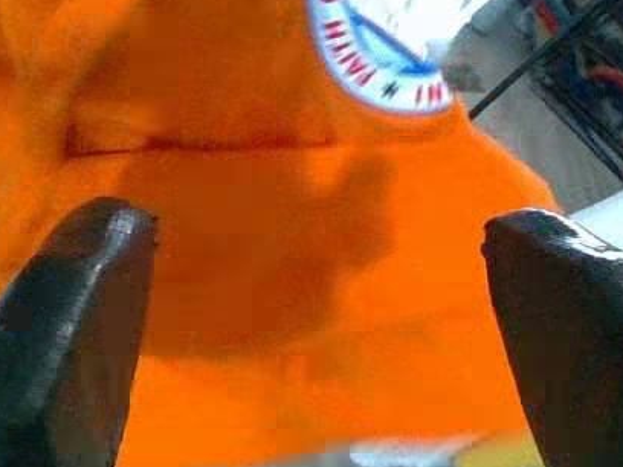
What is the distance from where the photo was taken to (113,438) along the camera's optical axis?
0.08 metres

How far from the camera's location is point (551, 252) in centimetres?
8.4

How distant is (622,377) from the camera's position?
0.07 m

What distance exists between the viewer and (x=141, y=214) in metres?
0.10

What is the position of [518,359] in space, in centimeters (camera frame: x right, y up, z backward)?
(3.1, -1.9, -9.5)

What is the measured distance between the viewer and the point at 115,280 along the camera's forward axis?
3.01 inches

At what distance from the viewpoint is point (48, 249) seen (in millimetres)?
76

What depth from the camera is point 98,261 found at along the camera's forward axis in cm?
7.3

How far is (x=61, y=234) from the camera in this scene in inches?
3.18

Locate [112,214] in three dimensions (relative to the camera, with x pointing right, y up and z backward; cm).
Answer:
(-2.9, 0.3, -8.8)

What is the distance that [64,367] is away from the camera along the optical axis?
6.0 centimetres

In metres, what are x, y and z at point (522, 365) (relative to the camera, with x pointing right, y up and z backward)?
(0.031, -0.019, -0.093)
